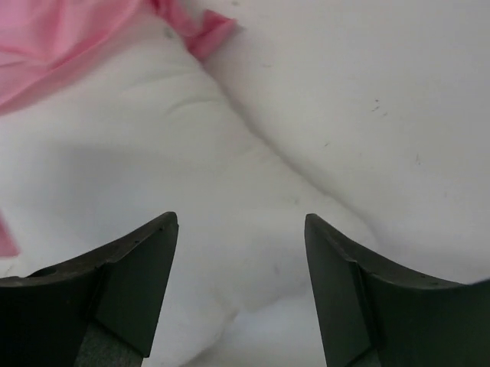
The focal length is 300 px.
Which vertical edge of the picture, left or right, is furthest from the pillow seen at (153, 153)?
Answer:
right
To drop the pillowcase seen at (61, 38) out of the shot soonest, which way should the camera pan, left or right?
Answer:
right
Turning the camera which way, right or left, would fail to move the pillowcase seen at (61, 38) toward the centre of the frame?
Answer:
right
